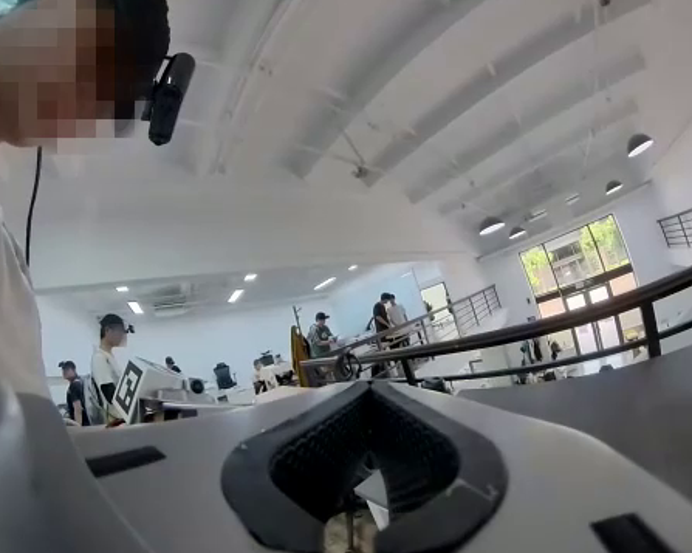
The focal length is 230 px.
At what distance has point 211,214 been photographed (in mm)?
2307

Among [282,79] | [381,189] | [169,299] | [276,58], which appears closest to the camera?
[276,58]

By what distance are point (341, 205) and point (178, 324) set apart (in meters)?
5.071

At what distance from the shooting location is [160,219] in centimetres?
199.6

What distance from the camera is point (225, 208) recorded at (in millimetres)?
2408

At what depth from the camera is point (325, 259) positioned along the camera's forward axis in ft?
9.852

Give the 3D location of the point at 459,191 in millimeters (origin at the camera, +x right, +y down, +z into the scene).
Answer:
(2242, -1715, 4185)

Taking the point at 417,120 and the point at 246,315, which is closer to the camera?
the point at 417,120

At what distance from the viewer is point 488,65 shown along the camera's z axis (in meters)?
1.781

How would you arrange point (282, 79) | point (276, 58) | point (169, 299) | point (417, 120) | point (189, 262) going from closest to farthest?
point (276, 58), point (282, 79), point (189, 262), point (417, 120), point (169, 299)

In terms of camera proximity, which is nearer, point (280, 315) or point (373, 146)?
point (373, 146)

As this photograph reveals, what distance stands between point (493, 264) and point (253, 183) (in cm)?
563.8

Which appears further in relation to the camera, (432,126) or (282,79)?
(432,126)

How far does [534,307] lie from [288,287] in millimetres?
6025

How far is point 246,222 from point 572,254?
6.771 meters

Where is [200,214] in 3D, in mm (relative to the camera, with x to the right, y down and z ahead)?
(-1533, -632, 2240)

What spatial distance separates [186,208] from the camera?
2.168 meters

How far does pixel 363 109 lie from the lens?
2.079 meters

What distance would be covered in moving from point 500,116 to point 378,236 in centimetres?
262.4

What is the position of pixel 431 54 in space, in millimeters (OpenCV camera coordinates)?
(793, -2221, 1693)

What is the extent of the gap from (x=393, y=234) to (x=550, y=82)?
3297mm

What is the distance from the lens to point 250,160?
8.332ft

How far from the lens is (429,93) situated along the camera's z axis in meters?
2.224
